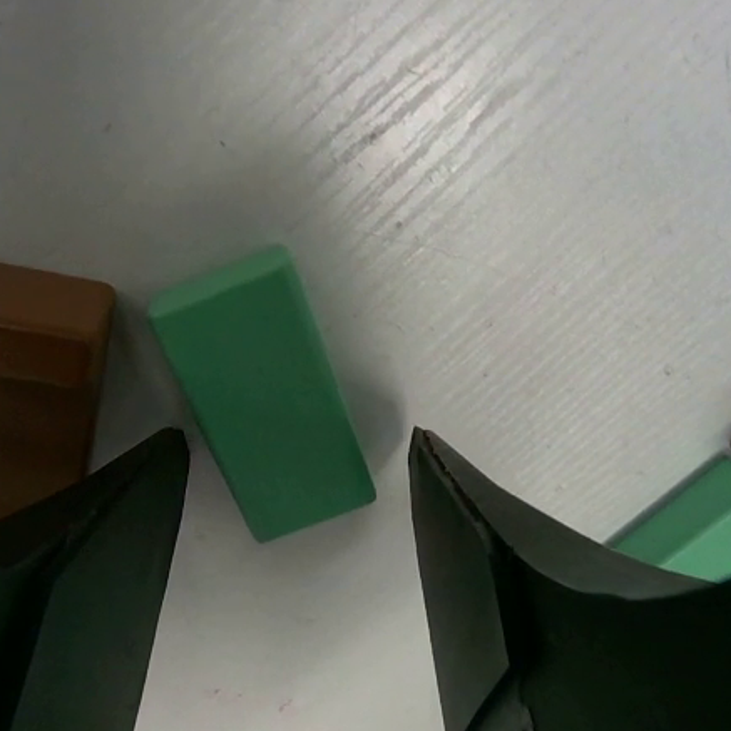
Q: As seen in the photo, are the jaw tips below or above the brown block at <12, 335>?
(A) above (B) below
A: B
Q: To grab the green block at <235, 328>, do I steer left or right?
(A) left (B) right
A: A
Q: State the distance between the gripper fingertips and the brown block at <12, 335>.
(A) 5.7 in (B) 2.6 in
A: B
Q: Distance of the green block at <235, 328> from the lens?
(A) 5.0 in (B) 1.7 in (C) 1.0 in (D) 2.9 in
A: A
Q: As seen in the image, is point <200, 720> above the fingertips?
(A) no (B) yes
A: A
